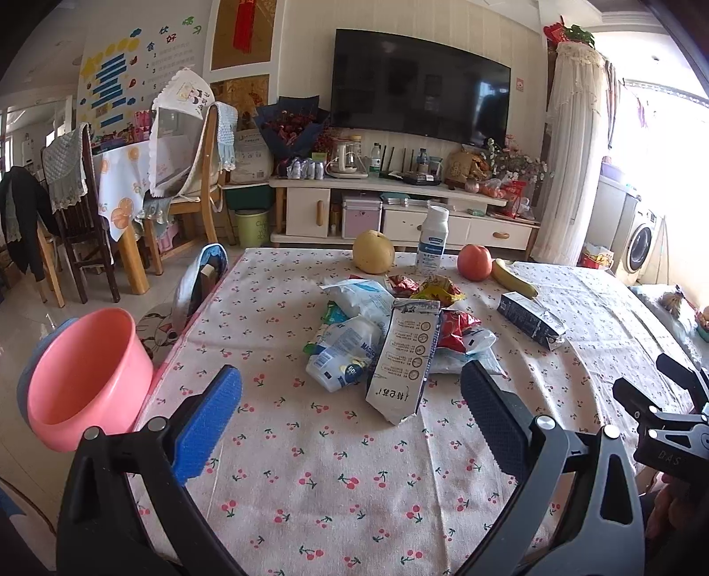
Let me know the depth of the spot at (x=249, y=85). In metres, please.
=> Roughly 1.280 metres from the viewpoint.
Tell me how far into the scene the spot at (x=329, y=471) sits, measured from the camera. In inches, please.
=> Close to 8.0 inches.
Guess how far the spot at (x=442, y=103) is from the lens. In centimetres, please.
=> It's roughly 137.9 centimetres from the lens.
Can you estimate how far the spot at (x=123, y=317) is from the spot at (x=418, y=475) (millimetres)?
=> The distance is about 406 millimetres.
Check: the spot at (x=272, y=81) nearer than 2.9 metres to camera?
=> Yes.
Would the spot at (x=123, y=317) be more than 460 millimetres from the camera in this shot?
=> No.
